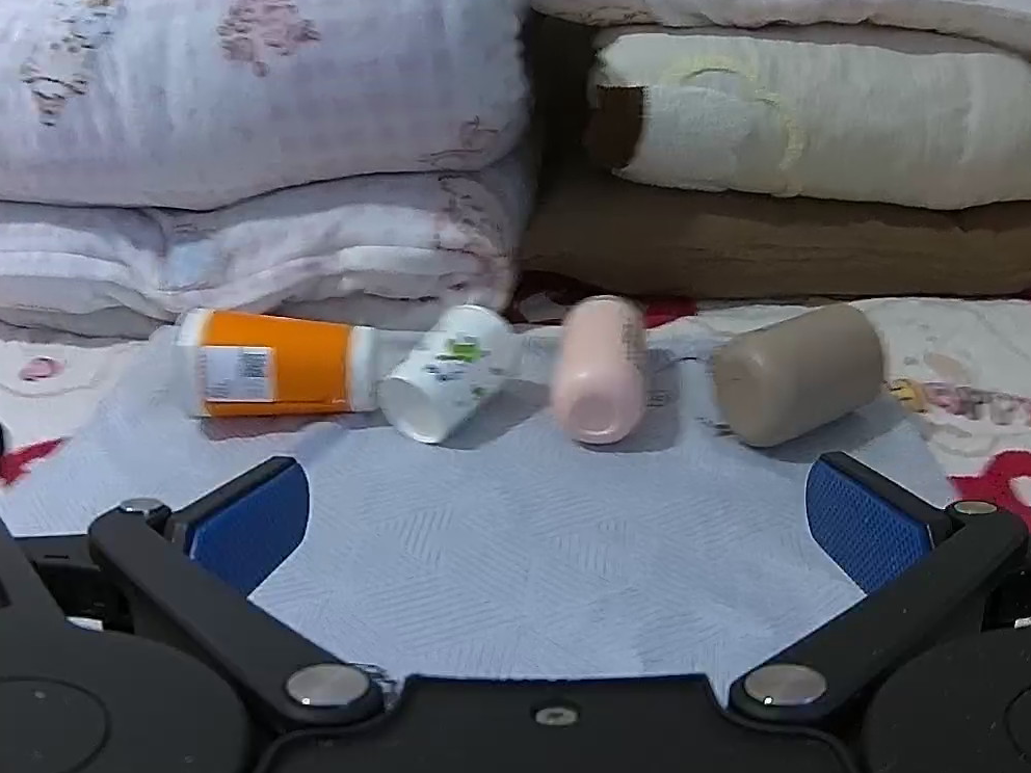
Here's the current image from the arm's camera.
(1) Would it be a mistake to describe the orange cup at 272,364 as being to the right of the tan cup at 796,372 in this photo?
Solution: yes
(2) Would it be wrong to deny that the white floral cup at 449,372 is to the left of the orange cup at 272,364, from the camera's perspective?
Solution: no
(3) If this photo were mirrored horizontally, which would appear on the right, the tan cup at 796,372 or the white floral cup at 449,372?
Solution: the white floral cup
